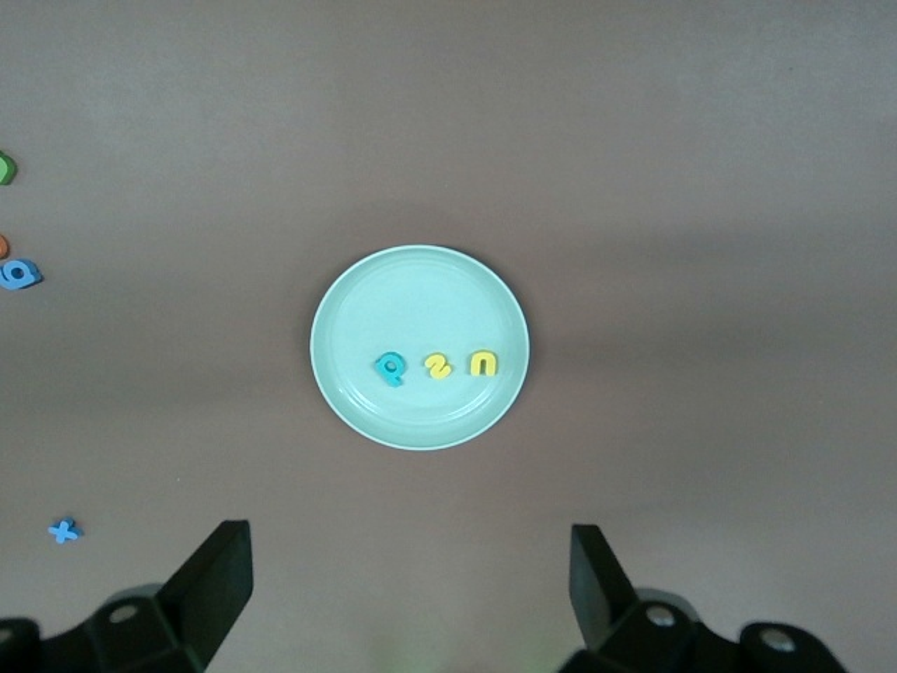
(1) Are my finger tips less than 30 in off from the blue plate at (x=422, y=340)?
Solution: Yes.
